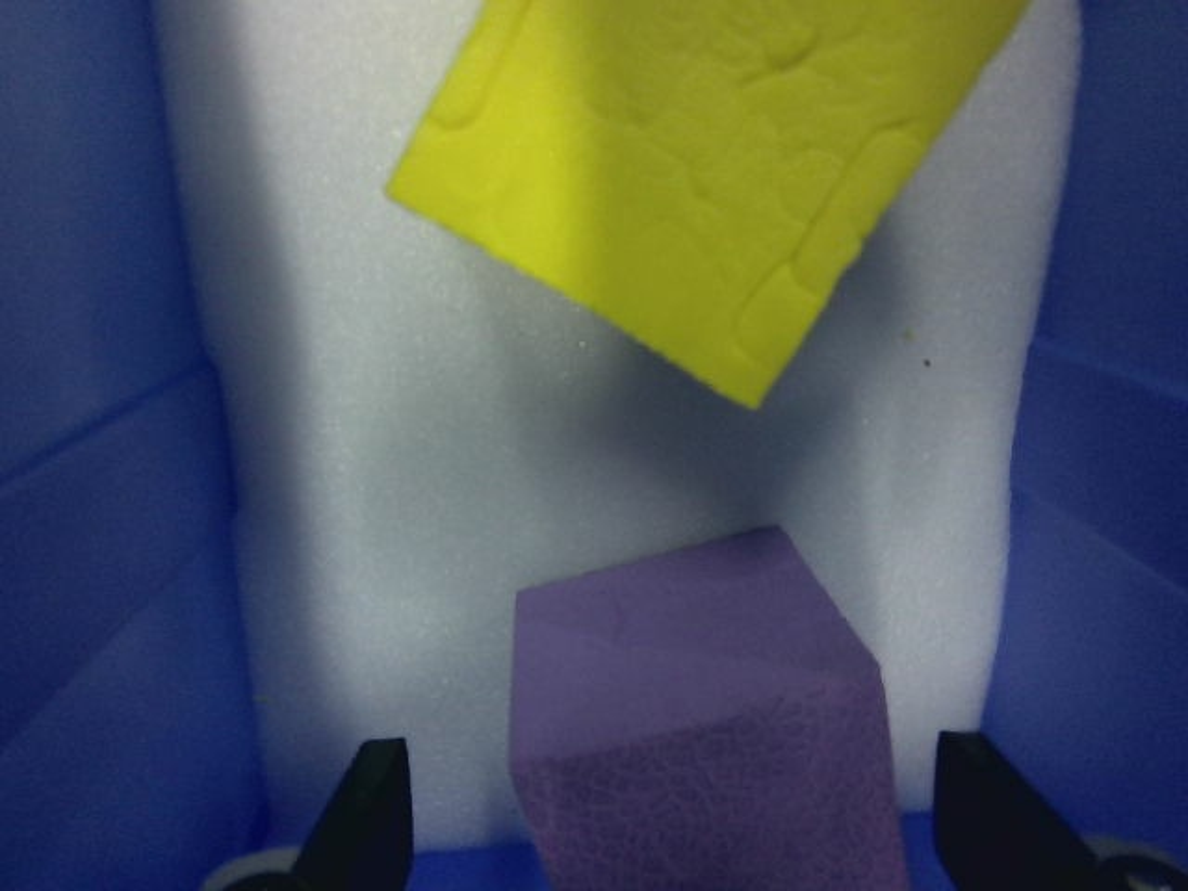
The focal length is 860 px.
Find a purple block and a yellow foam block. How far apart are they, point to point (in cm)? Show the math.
Purple block: pixel (702, 741), depth: about 13.4 cm
Yellow foam block: pixel (687, 162), depth: about 10.6 cm
Gap across the image: about 8.1 cm
Depth gap = 13.4 - 10.6 = 2.8 cm
Distance = sqrt(gap across the image^2 + depth gap^2) = sqrt(8.1^2 + 2.8^2) = 8.6 cm
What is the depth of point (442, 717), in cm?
19.5
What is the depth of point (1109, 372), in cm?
15.6
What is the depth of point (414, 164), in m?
0.10
